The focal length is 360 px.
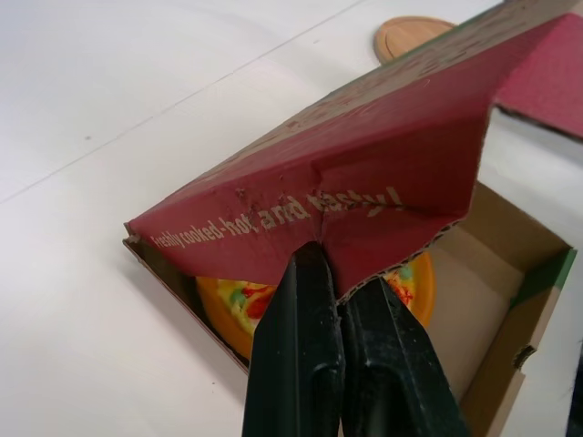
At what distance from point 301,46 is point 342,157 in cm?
41.2

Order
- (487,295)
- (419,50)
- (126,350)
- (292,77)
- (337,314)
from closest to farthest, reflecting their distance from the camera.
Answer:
(337,314), (419,50), (126,350), (487,295), (292,77)

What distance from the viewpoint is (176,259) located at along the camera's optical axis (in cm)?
21.4

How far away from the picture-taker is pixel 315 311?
6.5cm

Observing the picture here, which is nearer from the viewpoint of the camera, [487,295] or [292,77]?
[487,295]

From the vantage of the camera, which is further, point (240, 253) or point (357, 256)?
point (240, 253)

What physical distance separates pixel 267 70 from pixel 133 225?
0.26m

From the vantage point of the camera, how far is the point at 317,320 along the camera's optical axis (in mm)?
64

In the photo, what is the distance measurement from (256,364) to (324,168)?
4.2cm

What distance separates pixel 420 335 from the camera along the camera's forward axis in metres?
0.07

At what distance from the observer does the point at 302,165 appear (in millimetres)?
84

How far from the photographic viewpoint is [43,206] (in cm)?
26.3

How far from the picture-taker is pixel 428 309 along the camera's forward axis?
0.24 metres

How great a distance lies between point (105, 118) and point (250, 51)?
18.3 centimetres

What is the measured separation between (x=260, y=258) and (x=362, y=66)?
0.37 meters

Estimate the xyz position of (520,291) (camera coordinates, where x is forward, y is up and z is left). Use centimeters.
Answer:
(27.4, -5.6, -17.5)

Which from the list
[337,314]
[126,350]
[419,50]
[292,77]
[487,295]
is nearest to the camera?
[337,314]

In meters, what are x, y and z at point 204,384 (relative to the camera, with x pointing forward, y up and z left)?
(0.211, -0.098, 0.052)

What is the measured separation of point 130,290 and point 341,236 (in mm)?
198

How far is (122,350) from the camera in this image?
0.708ft

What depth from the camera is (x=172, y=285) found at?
23.7cm

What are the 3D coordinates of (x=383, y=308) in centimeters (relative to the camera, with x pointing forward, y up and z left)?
(6.7, -1.7, -1.7)

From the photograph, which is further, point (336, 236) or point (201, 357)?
point (201, 357)
